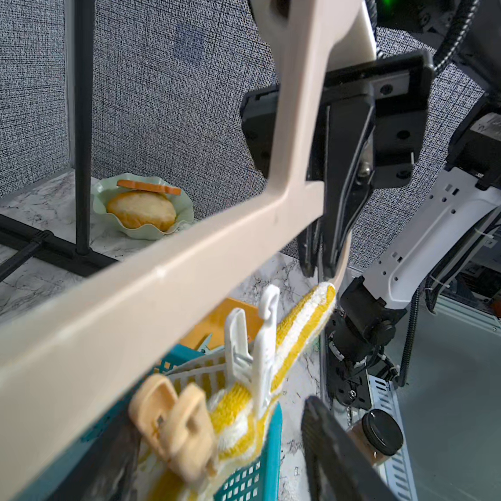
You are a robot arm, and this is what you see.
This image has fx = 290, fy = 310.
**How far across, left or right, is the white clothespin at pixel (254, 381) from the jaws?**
right: 1.2 centimetres

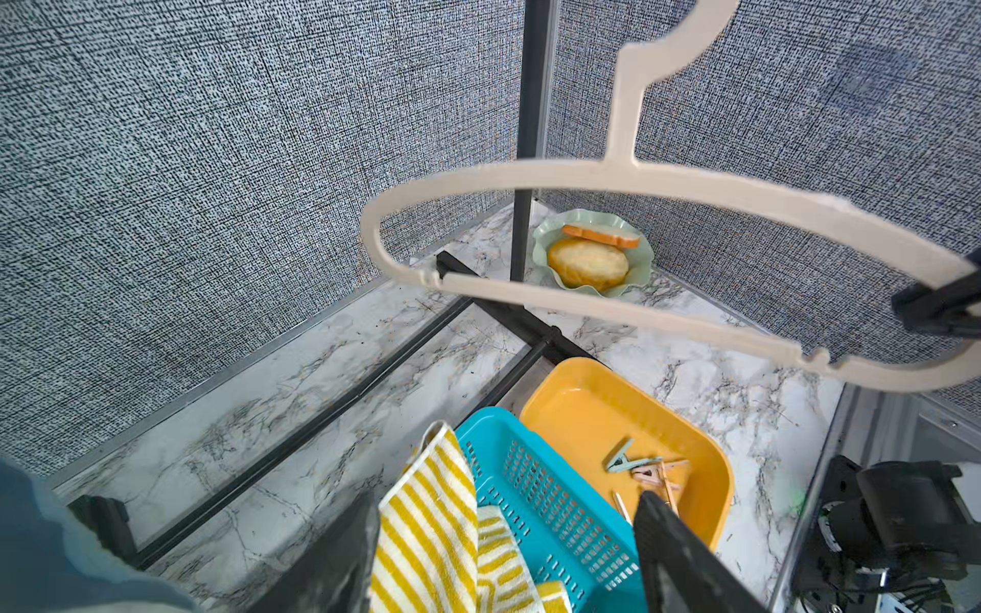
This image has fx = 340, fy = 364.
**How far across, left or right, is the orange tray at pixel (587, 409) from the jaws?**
right: 12.6 centimetres

